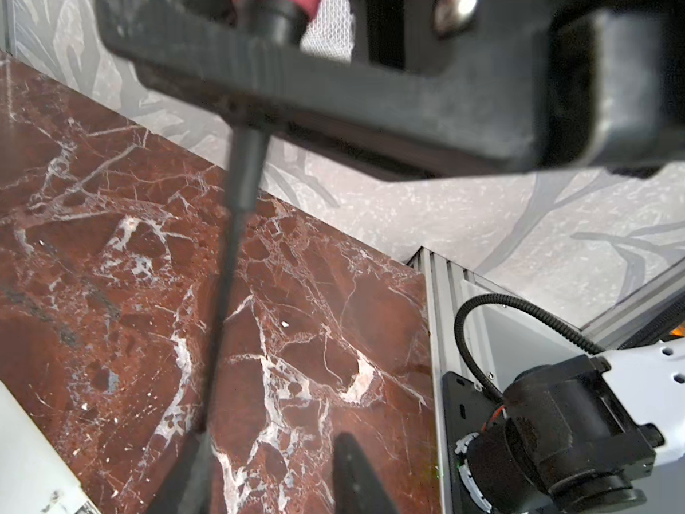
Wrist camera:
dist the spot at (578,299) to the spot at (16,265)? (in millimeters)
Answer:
Approximately 750 mm
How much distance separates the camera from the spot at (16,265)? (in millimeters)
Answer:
Approximately 296 mm
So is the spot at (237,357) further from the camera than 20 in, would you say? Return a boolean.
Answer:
False
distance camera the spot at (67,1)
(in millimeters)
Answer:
Approximately 470 mm
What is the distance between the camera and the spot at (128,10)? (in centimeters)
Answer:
Approximately 6.2 cm
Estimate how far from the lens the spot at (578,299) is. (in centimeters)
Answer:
Approximately 67.9 cm
